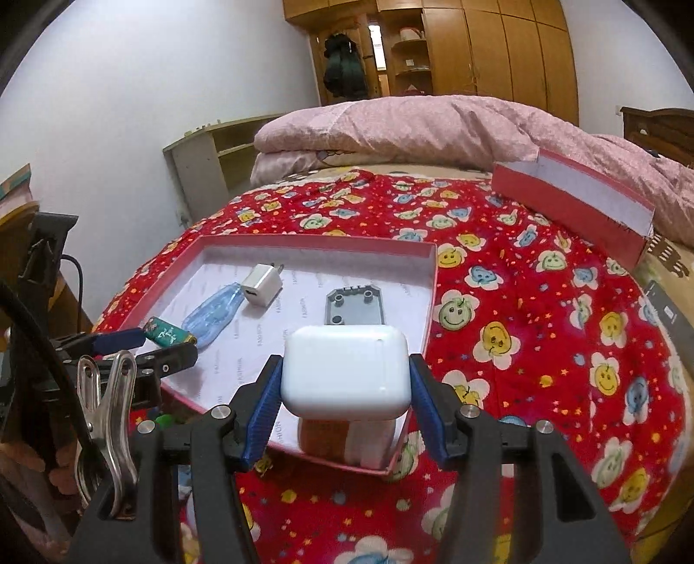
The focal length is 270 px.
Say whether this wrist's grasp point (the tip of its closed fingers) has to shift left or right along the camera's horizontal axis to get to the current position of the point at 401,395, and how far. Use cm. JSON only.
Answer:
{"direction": "right", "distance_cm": 2.0}

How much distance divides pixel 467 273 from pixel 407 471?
17.2 cm

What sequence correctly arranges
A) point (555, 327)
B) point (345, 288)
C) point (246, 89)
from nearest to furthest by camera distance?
1. point (555, 327)
2. point (345, 288)
3. point (246, 89)

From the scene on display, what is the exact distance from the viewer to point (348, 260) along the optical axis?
245 millimetres

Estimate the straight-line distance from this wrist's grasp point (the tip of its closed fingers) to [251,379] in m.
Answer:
0.10

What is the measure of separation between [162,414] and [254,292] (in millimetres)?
136

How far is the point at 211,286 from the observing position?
0.27 metres

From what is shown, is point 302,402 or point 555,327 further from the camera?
point 555,327

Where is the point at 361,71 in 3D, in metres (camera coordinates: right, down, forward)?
(0.156, -2.417, 2.190)

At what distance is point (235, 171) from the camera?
1.36 metres

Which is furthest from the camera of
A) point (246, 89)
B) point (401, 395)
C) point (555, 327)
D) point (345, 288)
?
point (246, 89)

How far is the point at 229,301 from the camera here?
0.23 meters

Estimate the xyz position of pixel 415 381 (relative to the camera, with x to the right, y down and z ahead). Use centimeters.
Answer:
(2.6, 3.4, 9.6)

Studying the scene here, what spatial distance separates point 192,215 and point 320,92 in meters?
2.52

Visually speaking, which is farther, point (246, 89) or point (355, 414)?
point (246, 89)

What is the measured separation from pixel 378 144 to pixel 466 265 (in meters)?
0.56

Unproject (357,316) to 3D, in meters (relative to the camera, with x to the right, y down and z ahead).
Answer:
(0.008, 0.019, 0.203)

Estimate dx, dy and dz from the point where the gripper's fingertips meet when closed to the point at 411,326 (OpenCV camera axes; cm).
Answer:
(4.7, -1.1, 6.5)

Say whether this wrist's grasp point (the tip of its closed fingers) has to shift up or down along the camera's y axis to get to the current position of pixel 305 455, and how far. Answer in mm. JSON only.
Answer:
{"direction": "down", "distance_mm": 45}

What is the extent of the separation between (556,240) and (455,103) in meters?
0.62

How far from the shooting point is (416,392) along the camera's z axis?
0.09 metres

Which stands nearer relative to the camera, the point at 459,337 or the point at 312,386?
the point at 312,386

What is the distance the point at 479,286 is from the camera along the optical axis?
0.690ft

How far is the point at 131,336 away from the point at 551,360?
1.114 ft

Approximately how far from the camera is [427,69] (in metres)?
1.99

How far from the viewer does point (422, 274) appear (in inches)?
8.75

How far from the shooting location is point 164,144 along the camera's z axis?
3.625ft
